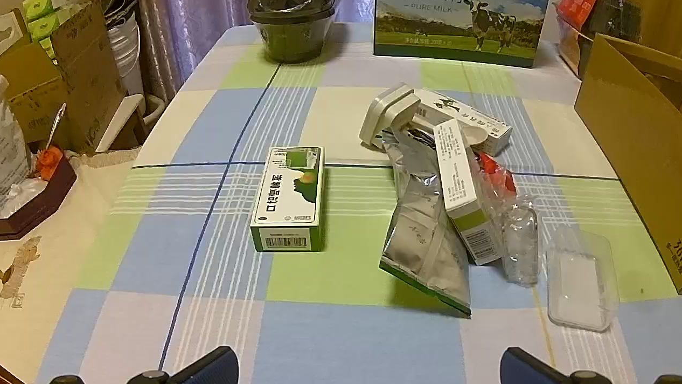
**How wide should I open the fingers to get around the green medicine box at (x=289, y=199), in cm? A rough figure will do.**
6 cm or so.

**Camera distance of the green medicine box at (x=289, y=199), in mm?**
That's 332 mm.

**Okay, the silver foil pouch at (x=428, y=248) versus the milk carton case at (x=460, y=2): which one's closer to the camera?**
The silver foil pouch is in front.

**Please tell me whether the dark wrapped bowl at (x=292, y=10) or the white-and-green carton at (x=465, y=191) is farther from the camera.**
The dark wrapped bowl is further.

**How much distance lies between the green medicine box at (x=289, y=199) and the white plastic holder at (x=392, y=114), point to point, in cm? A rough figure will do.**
approx 14 cm

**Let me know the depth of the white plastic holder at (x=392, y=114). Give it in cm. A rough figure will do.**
Roughly 38 cm from the viewpoint.

